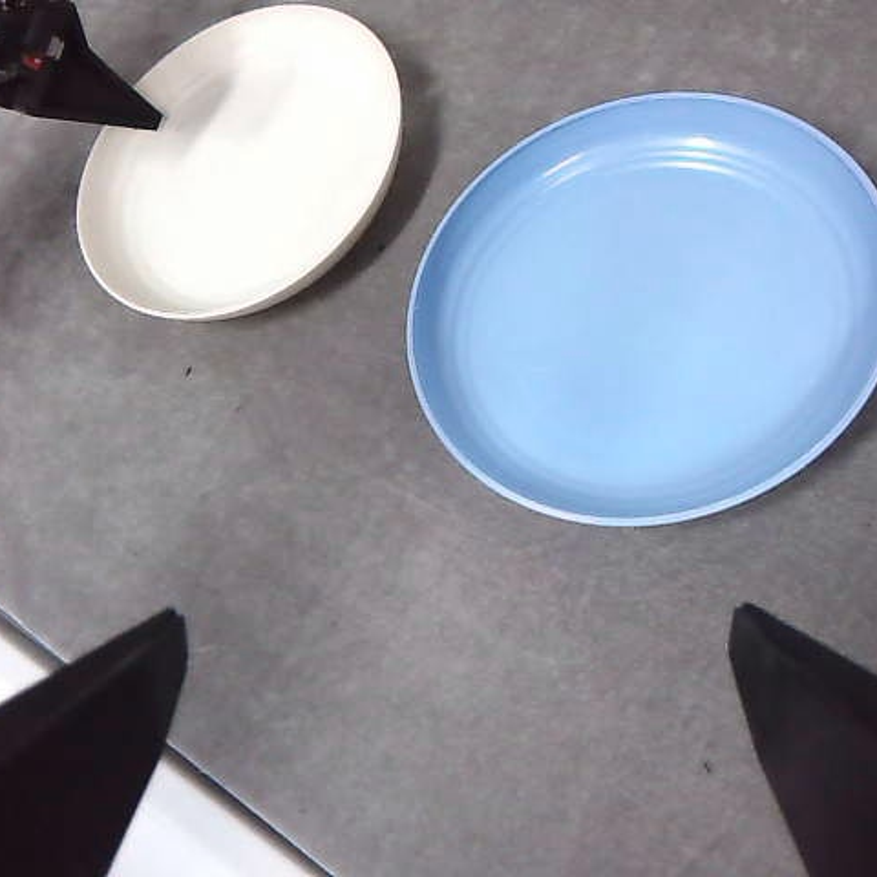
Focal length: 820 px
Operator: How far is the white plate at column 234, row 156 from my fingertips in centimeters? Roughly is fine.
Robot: 42 cm
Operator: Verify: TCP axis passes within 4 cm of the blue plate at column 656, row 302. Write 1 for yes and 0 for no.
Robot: 0
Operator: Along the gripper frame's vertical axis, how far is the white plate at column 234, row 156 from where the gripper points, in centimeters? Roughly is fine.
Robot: up by 5 cm
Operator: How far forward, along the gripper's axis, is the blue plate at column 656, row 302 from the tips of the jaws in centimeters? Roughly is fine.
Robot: 25 cm
